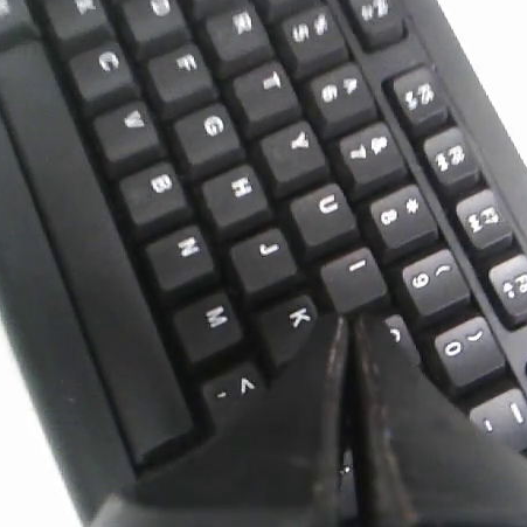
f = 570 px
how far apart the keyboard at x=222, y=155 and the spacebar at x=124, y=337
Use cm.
Approximately 5.2 centimetres
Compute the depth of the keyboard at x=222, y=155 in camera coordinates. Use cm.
Approximately 15.3 centimetres
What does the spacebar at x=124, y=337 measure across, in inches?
Approximately 0.6 inches
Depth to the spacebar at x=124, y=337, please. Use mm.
Approximately 145 millimetres
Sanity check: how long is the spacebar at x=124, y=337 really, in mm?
Approximately 113 millimetres
